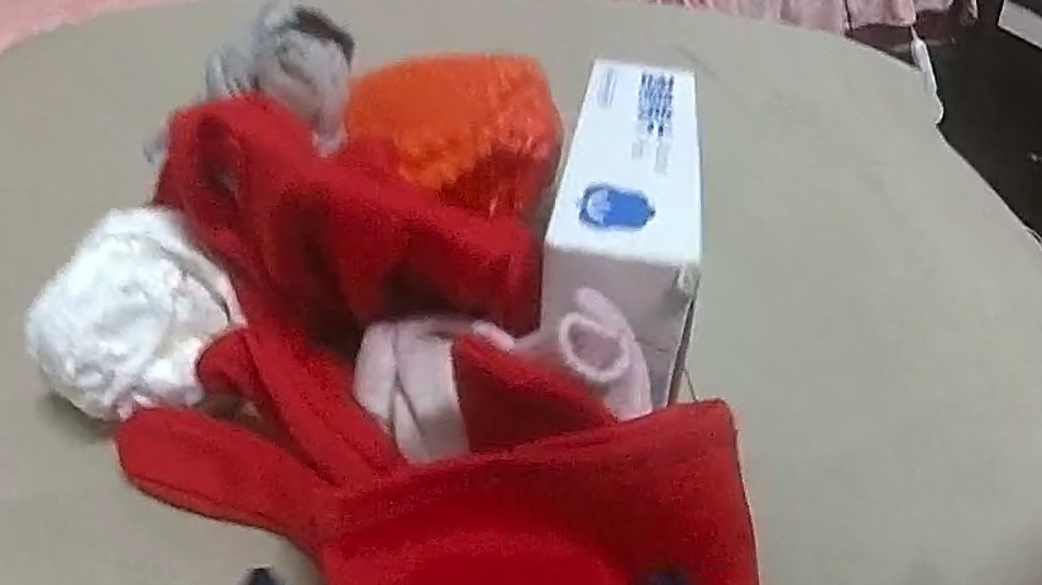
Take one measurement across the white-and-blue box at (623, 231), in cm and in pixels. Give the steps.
Actual size ≈ 3.1 cm
Edge pixels: (548, 225), (702, 238)
Apparent size = √((702 − 548)² + (238 − 225)²) = 155 px
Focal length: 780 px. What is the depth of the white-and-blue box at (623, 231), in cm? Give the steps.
Distance from the camera = focal length × actual size / apparent size = 780 × 3.1 / 155 = 15.6 cm
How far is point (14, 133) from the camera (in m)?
0.301
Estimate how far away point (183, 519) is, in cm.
16.1
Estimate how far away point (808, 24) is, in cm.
102.0
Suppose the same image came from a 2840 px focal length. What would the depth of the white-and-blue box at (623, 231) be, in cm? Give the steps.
Distance from the camera = focal length × actual size / apparent size = 2840 × 3.1 / 155 = 56.8 cm
